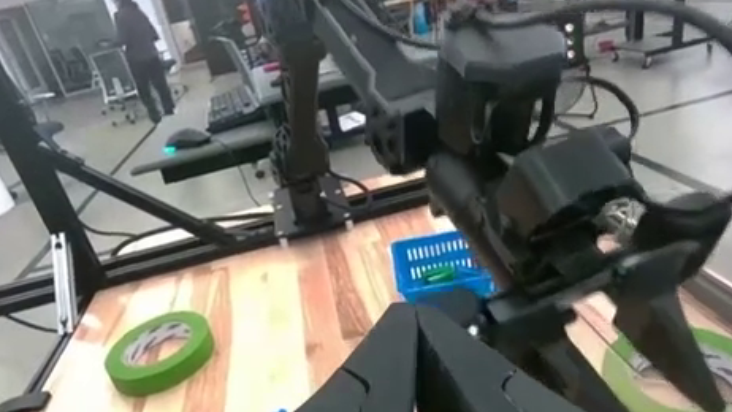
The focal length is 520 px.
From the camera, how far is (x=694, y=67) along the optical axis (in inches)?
160.26

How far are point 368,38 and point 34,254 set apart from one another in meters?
3.193

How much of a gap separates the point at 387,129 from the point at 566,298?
0.175 m

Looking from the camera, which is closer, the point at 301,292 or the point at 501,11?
the point at 501,11

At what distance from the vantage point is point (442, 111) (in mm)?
316

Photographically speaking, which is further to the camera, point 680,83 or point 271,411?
point 680,83

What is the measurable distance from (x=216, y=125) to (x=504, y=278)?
114.1 cm

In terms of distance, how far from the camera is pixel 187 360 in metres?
0.553

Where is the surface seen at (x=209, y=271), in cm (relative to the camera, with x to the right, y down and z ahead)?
(-23.7, 10.1, 77.3)

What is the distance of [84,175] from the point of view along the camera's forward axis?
2.436 ft

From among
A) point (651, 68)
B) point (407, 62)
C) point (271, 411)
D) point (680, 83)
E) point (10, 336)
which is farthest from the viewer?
point (651, 68)

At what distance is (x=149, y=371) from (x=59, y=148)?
38.7 cm

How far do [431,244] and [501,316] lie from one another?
1.261ft

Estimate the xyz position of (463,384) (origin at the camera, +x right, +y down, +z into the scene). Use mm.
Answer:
(13, 24, 67)

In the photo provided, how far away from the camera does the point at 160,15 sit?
441.1cm

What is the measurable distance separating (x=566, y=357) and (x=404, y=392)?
0.690ft

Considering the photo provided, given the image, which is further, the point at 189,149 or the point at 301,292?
the point at 189,149

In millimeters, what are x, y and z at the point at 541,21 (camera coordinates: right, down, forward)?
(90, -95, 269)

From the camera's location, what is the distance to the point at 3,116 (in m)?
0.685

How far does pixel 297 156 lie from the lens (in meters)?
0.760

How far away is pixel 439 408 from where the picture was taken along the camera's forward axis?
0.076 metres

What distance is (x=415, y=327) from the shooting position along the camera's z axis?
8.9cm

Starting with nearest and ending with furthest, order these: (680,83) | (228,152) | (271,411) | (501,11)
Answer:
(501,11) < (271,411) < (228,152) < (680,83)
